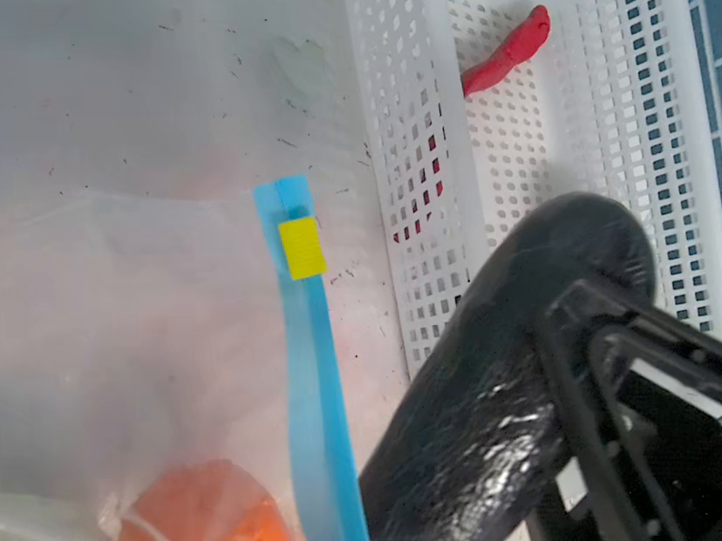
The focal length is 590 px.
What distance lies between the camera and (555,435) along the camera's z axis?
133 millimetres

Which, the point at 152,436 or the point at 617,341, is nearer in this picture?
the point at 617,341

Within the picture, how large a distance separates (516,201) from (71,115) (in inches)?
11.09

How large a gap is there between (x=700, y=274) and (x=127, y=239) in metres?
0.36

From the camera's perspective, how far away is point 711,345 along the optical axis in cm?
12.2

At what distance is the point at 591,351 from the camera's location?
0.13 meters

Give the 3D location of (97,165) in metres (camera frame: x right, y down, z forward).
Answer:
(-0.116, -0.041, 0.276)

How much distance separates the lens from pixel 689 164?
0.41m

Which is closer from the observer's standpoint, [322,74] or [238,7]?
[238,7]

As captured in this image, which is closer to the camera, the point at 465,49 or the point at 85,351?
the point at 85,351

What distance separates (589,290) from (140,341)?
20.5cm

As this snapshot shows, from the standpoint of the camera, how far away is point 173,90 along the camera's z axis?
0.30m

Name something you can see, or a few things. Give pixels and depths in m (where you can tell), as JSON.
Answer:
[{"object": "dark eggplant", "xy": [452, 449], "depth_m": 0.135}, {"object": "red chili", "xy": [513, 49], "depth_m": 0.414}, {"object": "zipper", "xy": [316, 397]}]

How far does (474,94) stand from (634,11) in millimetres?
133

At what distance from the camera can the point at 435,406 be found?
0.454 feet

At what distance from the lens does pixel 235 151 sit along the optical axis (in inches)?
12.48

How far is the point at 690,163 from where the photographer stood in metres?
0.41

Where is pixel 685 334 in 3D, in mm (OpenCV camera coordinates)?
(72, 14, 124)
